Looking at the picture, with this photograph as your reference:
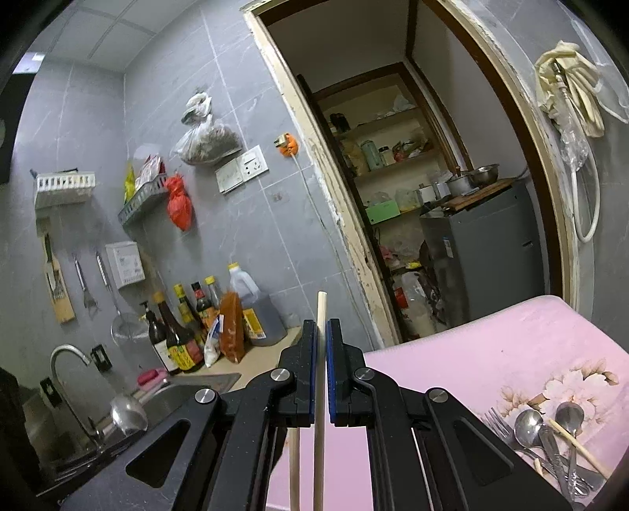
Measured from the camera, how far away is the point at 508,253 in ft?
2.708

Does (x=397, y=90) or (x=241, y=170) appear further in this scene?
(x=397, y=90)

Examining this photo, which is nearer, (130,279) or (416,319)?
(130,279)

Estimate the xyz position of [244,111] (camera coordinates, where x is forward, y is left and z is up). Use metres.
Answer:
(0.611, 0.220, 0.472)

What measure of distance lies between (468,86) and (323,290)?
1301 millimetres

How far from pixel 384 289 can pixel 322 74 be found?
6.138 ft

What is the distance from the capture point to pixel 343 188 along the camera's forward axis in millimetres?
654

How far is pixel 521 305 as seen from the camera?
0.309 m

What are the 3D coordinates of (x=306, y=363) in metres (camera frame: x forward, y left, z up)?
(0.090, 0.004, -0.038)

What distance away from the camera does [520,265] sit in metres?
0.821

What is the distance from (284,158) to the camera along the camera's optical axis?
0.620 m

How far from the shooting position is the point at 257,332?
2.123ft

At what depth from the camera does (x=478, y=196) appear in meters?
0.853

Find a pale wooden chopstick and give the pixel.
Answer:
[320, 307]

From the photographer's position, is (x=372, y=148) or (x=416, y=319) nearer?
(x=416, y=319)

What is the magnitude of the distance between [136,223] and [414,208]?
176.9cm

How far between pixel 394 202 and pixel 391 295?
680 mm

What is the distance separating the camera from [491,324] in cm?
31.3
